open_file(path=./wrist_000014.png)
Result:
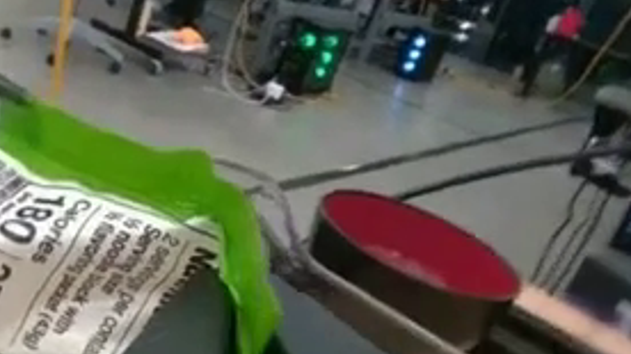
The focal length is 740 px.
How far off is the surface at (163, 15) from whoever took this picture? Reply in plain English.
The picture puts the surface at (163, 15) at a depth of 417 cm.

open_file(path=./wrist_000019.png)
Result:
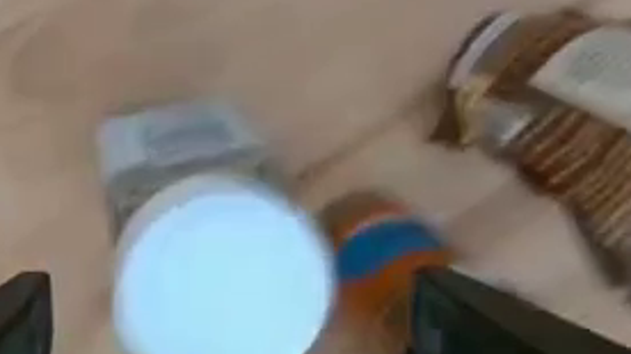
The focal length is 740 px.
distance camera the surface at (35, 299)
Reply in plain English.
The camera is separated from the surface at (35, 299) by 9 cm.

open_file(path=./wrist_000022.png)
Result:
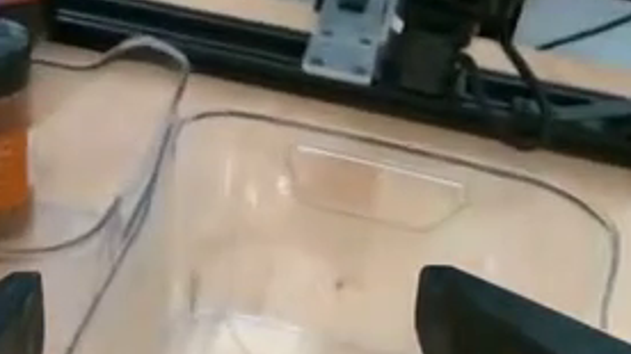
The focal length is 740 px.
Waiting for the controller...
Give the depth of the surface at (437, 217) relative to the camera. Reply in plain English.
The distance from the camera to the surface at (437, 217) is 47 cm.

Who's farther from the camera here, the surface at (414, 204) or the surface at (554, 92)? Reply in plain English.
Out of the surface at (414, 204) and the surface at (554, 92), the one further from the camera is the surface at (554, 92).

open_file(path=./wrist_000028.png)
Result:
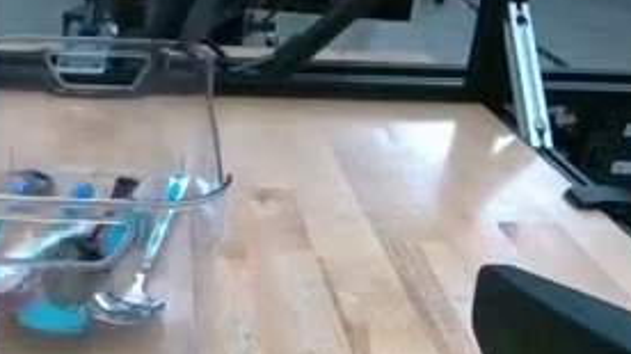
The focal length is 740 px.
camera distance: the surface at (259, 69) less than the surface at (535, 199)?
no

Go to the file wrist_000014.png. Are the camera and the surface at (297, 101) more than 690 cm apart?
no

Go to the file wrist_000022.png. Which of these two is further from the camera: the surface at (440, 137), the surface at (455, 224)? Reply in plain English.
As for the surface at (440, 137) and the surface at (455, 224), the farther away is the surface at (440, 137).

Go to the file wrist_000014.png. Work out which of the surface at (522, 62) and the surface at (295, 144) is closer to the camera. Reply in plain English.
Of the two, the surface at (522, 62) and the surface at (295, 144), the one nearest the camera is the surface at (295, 144).

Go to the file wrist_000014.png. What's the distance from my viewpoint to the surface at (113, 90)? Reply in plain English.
The estimated depth of the surface at (113, 90) from the camera is 348 cm.

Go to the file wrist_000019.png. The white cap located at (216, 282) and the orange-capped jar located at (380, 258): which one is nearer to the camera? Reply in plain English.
Out of the white cap located at (216, 282) and the orange-capped jar located at (380, 258), closest to the camera is the white cap.

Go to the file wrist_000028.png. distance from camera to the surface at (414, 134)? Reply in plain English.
From where the picture was taken, the surface at (414, 134) is about 71 cm away.

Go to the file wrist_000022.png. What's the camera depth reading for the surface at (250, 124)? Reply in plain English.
From the lens, the surface at (250, 124) is about 51 cm away.

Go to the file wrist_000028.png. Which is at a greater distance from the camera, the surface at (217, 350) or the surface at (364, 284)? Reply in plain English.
Between the surface at (217, 350) and the surface at (364, 284), the object deeper in the scene is the surface at (364, 284).

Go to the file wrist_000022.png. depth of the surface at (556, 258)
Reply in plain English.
The surface at (556, 258) is at a depth of 45 cm.

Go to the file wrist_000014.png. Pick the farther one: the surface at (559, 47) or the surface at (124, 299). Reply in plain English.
Comparing how far the surface at (559, 47) and the surface at (124, 299) are from the camera, the farther is the surface at (559, 47).

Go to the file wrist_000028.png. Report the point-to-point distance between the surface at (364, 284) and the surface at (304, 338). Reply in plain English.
From the surface at (364, 284) to the surface at (304, 338) it is 7 cm.

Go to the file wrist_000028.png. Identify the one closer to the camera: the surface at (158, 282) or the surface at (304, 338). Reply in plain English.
For the surface at (158, 282) versus the surface at (304, 338), closer to the camera is the surface at (158, 282).

